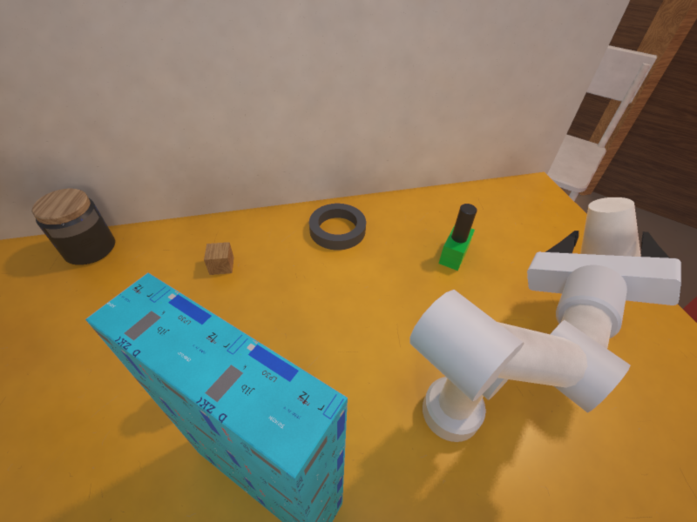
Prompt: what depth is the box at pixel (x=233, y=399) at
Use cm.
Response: 22.5 cm

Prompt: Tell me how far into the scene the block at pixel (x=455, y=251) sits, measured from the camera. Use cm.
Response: 66.9 cm

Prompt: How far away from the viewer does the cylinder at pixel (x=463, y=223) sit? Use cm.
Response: 64.4 cm

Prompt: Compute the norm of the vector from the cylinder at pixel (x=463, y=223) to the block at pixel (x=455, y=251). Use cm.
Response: 5.5 cm

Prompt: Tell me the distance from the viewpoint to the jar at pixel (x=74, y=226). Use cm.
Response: 62.6 cm

